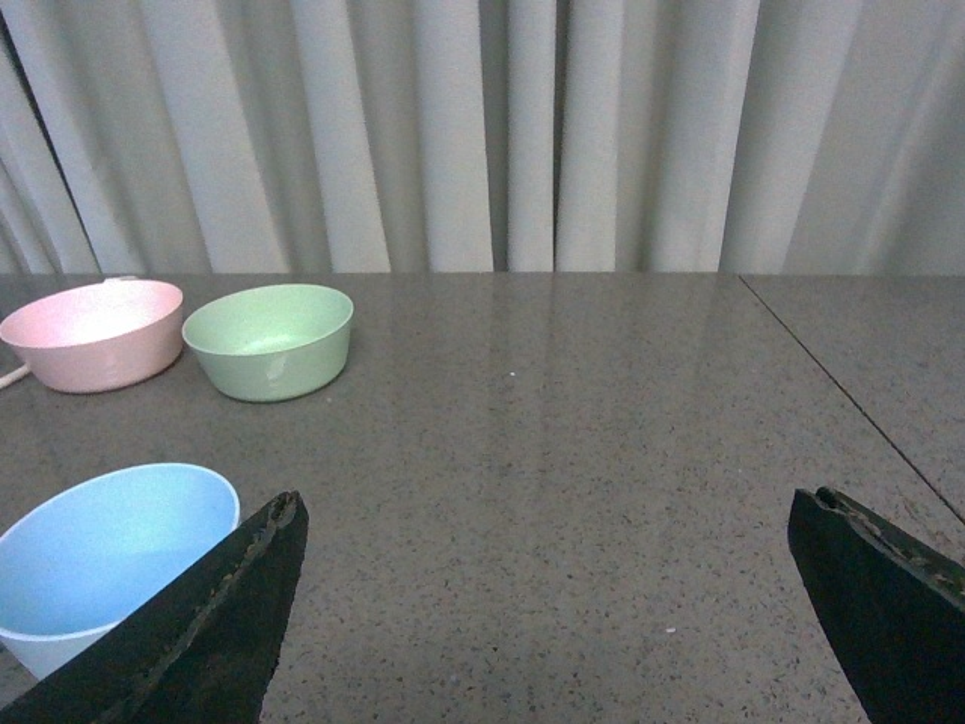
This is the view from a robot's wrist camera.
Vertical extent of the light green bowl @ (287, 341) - 5 centimetres.
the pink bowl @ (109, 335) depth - 49 centimetres.
